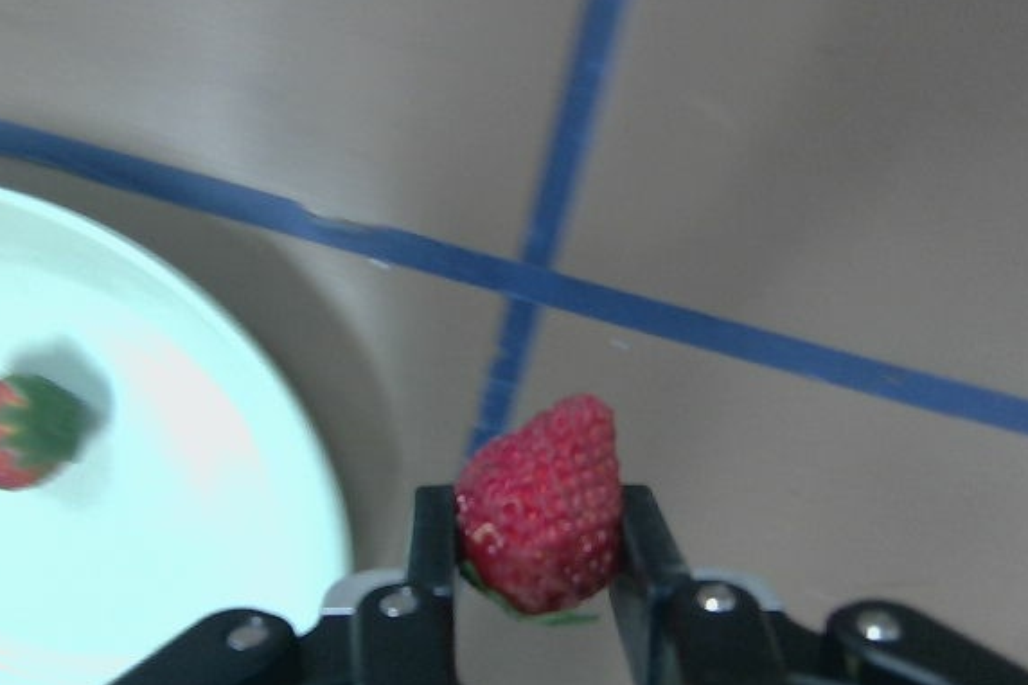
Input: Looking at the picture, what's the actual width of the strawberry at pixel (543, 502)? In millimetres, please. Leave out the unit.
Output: 27
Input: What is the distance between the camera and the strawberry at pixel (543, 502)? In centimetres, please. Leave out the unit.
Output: 13.3
